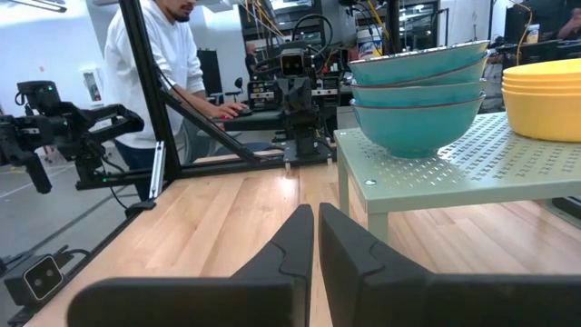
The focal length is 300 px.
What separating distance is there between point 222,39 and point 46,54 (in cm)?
273.6

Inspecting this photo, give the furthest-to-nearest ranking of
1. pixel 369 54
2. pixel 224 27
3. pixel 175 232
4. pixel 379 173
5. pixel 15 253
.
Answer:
pixel 224 27 → pixel 15 253 → pixel 369 54 → pixel 175 232 → pixel 379 173

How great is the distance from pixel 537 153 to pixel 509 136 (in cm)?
5.8

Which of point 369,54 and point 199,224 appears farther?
point 369,54

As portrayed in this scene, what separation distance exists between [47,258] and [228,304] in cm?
49.4

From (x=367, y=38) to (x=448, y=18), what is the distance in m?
4.295

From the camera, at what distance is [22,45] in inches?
165.15

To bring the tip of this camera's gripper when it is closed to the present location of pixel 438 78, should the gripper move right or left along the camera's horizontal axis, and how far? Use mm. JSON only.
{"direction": "right", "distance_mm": 103}

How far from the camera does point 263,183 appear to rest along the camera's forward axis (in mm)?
686

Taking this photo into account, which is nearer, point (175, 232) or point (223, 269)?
point (223, 269)

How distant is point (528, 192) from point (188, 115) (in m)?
0.686

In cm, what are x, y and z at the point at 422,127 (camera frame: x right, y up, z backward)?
(11.0, 3.1, -24.0)

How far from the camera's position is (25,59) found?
13.960 ft

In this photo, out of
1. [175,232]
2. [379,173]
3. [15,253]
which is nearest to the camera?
[379,173]

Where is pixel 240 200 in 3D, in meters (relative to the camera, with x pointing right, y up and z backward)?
(-0.100, -0.073, -0.614)

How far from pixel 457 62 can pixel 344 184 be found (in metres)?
0.255

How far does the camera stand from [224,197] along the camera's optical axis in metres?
0.639

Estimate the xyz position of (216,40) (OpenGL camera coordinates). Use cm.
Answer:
(-135.4, 235.4, -553.8)

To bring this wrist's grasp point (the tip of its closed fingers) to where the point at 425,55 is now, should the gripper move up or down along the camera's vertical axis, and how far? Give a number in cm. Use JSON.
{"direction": "up", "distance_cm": 10.0}

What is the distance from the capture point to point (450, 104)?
22.8cm

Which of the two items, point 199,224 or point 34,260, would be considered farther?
point 199,224

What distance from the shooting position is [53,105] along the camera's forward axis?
0.690 meters

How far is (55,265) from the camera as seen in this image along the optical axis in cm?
40.5

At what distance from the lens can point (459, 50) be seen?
21.8 centimetres

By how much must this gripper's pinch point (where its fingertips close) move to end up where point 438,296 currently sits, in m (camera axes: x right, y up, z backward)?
(0.008, 0.002, 0.073)

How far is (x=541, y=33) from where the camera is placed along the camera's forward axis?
3568 millimetres

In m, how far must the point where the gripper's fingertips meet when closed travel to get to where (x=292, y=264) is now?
0.048
